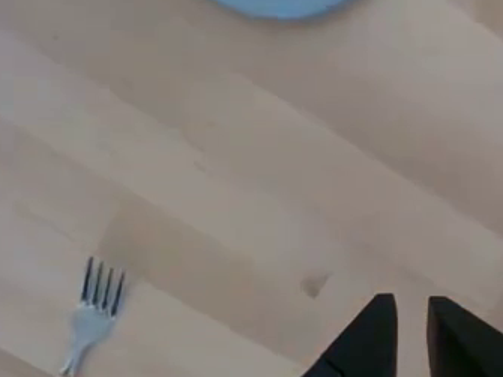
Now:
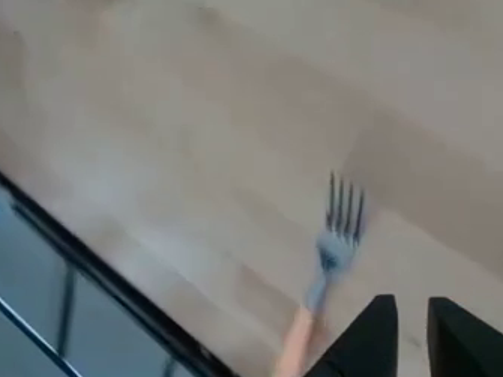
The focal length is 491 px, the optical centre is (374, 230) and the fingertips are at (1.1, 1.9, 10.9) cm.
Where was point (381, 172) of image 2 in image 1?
[135, 251]
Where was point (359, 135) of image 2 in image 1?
[116, 223]
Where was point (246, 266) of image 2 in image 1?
out of view
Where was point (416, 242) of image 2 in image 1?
[174, 311]
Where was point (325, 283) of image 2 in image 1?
[81, 351]
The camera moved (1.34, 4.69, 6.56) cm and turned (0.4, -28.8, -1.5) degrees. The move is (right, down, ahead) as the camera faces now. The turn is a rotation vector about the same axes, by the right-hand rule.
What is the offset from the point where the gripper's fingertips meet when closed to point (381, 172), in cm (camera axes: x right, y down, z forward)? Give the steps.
Same point in image 1: (135, 251)
Lens distortion: small
With the camera's turn undone = (135, 251) rotated by (-0.4, 28.8, 1.5) degrees = (398, 250)
Parallax in y = 250 − 172 = 78 px
Pixels from centre = 250 − 230 = 20 px
Depth = (focal length × move down − pixels from centre × move ahead) / parallax = (491 × 4.69 − 20 × 6.56) / 78 = (2302.79 − 131.2) / 78 = 2171.59 / 78 = 27.8 cm
Right of the camera = (x − centre x) × depth / focal length = (381 − 374) × 27.8 / 491 = 0.4 cm
Down from the camera = (y − centre y) × depth / focal length = (172 − 230) × 27.8 / 491 = -3.3 cm
From the fingertips = (right, down, depth) − fingertips = (0.4, -3.3, 27.8) − (1.1, 1.9, 10.9) = (-0.7, -5.2, 16.9) cm
Would the fingertips close on that exact spot? no
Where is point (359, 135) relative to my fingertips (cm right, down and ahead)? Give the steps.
Same point in image 1: (116, 223)
Lens distortion: small
With the camera's turn undone = (116, 223) rotated by (-0.4, 28.8, 1.5) degrees = (383, 224)
Parallax in y = 224 − 135 = 89 px
Pixels from centre = 224 − 230 = -6 px
Depth = (focal length × move down − pixels from centre × move ahead) / parallax = (491 × 4.69 − (-6) × 6.56) / 89 = (2302.79 − (-39.36)) / 89 = 2342.15 / 89 = 26.3 cm
Right of the camera = (x − centre x) × depth / focal length = (359 − 374) × 26.3 / 491 = -0.8 cm
Down from the camera = (y − centre y) × depth / focal length = (135 − 230) × 26.3 / 491 = -5.1 cm
From the fingertips = (right, down, depth) − fingertips = (-0.8, -5.1, 26.3) − (1.1, 1.9, 10.9) = (-1.9, -7.0, 15.4) cm
Would the fingertips close on that exact spot? no
